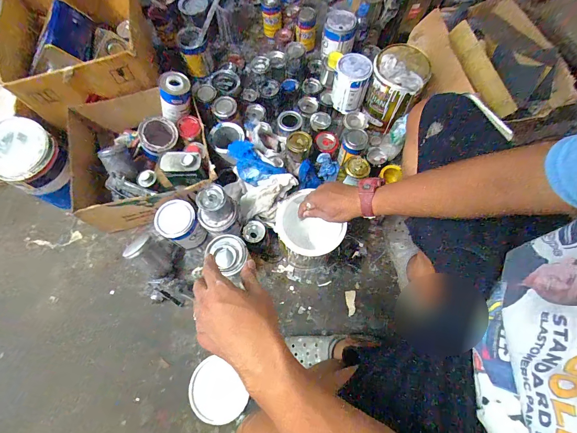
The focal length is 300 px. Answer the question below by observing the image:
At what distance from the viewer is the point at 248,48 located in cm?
112.1

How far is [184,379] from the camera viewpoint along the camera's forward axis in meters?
0.748

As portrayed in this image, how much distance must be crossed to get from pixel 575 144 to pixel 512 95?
2.537ft

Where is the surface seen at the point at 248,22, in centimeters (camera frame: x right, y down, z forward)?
(-14.7, -71.2, 108.4)

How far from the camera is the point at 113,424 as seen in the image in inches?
28.60

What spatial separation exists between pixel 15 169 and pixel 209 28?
772mm

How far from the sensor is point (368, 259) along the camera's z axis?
86.4 cm

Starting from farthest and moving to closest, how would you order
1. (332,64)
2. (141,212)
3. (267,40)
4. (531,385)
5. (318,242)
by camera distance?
(267,40), (332,64), (141,212), (318,242), (531,385)

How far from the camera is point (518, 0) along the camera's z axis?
906 mm

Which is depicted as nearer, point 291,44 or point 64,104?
point 64,104

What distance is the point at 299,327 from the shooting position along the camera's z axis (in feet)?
2.608

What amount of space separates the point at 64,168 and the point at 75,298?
1.199 ft

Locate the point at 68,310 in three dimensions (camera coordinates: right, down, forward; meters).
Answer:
(-0.621, 0.266, 0.834)

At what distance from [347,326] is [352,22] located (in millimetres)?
908

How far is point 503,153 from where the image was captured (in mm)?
398

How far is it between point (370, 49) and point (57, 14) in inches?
38.86

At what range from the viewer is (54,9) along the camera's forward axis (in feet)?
2.812

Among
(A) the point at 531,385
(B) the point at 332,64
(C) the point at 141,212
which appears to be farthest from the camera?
(B) the point at 332,64

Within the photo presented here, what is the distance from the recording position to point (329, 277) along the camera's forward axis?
0.850 metres

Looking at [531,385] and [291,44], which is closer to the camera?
[531,385]

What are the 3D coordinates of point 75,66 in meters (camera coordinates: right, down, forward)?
(-0.548, -0.386, 0.760)

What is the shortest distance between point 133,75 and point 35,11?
349 mm
